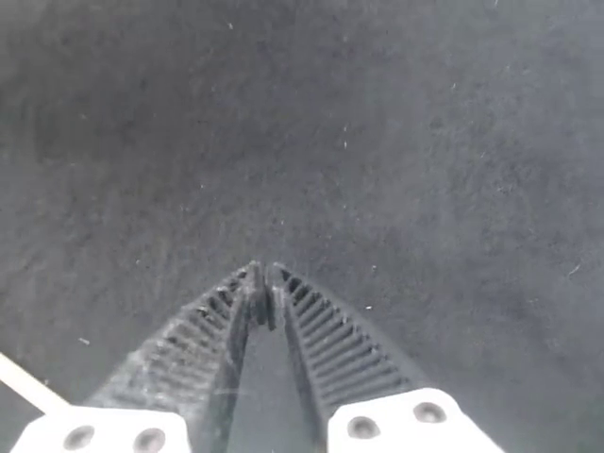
Q: I'm trying to figure out how much farther back point (431, 374) is than point (339, 392). Any idea?
A: Around 0.074 metres
Q: Estimate the camera's range to point (328, 288).
A: Around 0.163 metres
Q: Estimate how far from the lens point (237, 111) is.
A: Around 0.171 metres
Q: So how far away from us is point (74, 277) in this picture?
A: Around 0.158 metres
Q: how far away is point (480, 244) from the camera in this shot
A: Around 0.169 metres
Q: the camera and point (260, 107) less than 0.3 metres apart? (Y/N)
A: Y
Q: Judging from the image, how far is point (339, 392) from point (480, 244)?
A: Around 0.106 metres
